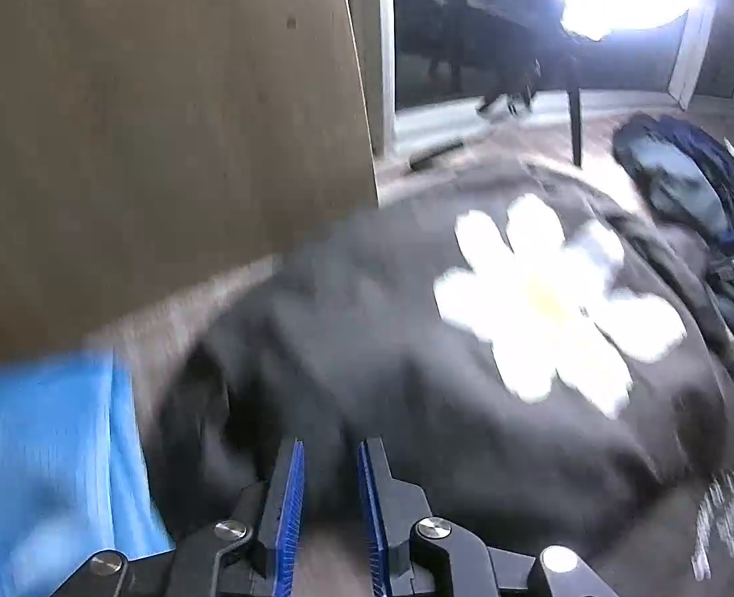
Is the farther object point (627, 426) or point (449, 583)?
point (627, 426)

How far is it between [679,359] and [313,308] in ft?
1.158

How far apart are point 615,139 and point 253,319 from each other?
61.1cm

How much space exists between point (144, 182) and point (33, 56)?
0.140m

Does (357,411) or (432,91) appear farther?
(432,91)

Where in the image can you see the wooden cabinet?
(70, 91)

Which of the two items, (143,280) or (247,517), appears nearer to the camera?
(247,517)

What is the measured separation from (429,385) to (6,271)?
0.366 metres

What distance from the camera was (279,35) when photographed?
0.842ft

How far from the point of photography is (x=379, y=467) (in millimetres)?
99

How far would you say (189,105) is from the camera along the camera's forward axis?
0.258 meters

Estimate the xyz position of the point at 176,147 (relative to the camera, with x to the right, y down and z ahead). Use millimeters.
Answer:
(-141, -118, 273)

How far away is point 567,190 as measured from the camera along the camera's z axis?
450mm

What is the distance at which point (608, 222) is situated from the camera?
0.411 metres

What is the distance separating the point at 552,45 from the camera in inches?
18.61

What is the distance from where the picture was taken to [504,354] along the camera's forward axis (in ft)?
1.051

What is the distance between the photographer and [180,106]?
0.839 feet

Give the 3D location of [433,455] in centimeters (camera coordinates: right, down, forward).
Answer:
(4.8, 10.8, 26.9)
